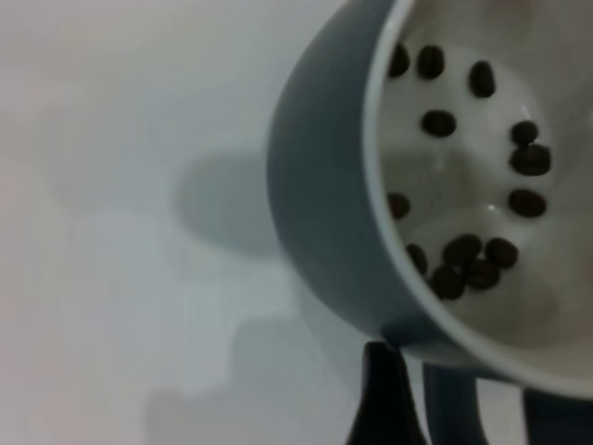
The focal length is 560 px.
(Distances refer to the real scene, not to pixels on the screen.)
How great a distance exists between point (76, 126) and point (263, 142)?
0.177 ft

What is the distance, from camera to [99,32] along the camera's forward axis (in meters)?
0.162

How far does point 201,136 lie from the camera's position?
16.7 cm

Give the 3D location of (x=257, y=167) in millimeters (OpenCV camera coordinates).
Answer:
(-10, -18, 170)

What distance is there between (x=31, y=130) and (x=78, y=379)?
7.3cm

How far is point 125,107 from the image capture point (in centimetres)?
16.5

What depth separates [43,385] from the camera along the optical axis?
0.164 m

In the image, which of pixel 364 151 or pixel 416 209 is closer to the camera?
pixel 364 151

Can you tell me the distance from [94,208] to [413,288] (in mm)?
109

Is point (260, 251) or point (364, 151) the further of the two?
point (260, 251)

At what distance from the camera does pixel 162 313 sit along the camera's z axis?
0.168 meters

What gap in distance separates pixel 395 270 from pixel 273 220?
0.083 metres

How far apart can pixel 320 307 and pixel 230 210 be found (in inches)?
1.61

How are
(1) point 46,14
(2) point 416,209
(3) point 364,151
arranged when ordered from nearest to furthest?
1. (3) point 364,151
2. (1) point 46,14
3. (2) point 416,209

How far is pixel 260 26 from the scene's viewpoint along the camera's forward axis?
0.168 metres

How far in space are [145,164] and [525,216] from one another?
0.121 meters

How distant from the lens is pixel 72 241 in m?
0.163

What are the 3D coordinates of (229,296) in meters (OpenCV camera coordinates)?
(-0.019, 0.021, 0.171)

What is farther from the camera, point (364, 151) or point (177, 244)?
point (177, 244)

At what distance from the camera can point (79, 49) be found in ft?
0.530

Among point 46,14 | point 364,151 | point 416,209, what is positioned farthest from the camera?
point 416,209

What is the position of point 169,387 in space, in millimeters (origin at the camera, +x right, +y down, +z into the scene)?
(-36, 48, 169)

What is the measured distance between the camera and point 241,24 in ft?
0.553
